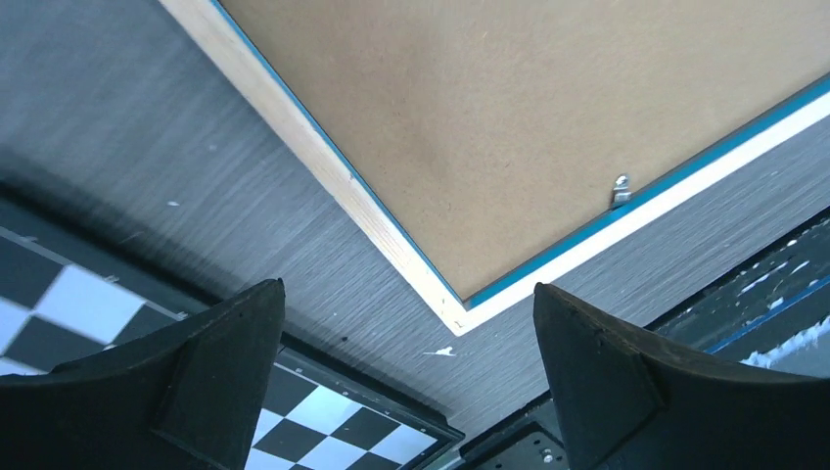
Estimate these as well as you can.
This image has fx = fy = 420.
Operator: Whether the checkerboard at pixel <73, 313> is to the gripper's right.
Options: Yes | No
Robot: No
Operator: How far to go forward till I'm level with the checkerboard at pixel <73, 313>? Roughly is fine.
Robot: 2cm
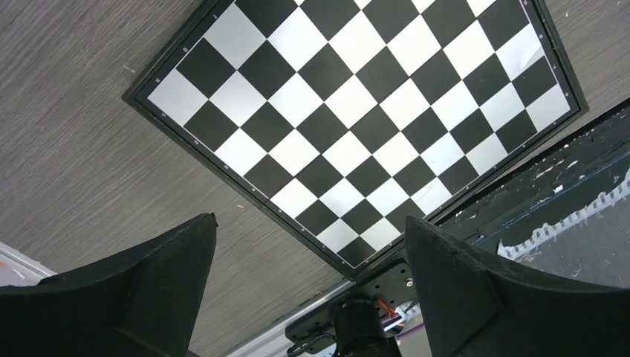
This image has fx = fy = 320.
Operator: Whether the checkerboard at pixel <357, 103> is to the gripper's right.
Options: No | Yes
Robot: Yes
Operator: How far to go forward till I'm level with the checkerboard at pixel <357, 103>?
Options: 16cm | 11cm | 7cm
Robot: 16cm
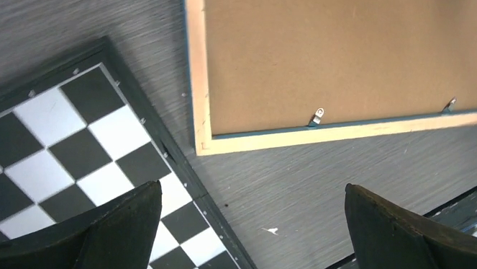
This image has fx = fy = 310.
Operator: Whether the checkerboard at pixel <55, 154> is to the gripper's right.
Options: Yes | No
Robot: No
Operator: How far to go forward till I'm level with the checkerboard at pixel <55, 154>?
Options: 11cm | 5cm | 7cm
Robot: 7cm
